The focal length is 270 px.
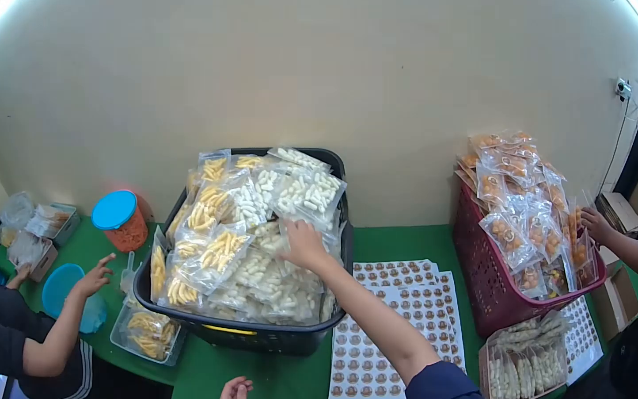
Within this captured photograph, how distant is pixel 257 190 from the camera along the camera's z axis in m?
0.65

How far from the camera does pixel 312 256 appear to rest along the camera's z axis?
18.29 inches

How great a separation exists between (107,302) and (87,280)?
0.29m

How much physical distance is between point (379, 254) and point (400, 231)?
0.463ft

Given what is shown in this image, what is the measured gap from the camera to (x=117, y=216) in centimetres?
79.8

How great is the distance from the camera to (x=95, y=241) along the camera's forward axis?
115.0 centimetres

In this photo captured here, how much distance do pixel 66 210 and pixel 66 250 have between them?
0.27m

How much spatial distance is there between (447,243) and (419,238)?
0.381ft

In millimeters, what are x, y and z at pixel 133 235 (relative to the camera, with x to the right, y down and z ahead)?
(-739, 155, 897)

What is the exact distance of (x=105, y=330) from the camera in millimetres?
621

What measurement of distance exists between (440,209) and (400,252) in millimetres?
224

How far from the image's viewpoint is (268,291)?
0.51 meters

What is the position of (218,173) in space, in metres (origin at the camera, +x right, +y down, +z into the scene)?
(-0.266, -0.068, 0.681)

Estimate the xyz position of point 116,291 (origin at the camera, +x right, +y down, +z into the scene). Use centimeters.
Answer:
(-77.3, 37.2, 79.4)

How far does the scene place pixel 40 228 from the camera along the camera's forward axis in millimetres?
806

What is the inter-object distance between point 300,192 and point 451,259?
0.63 meters

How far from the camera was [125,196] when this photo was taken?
0.86m

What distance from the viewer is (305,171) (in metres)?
0.71
